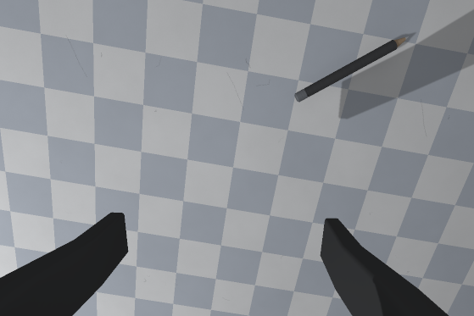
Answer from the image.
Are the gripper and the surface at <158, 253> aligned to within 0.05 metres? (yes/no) no
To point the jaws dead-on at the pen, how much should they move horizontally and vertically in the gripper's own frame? It needs 0.084 metres right and 0.089 metres up.
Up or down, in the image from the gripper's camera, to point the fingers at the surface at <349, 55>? Up, in its own frame.
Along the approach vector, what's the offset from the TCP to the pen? Roughly 0.067 metres ahead of the tips.
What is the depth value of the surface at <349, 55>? 0.173 metres, roughly.
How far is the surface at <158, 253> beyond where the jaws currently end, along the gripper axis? I'd say 0.084 metres.
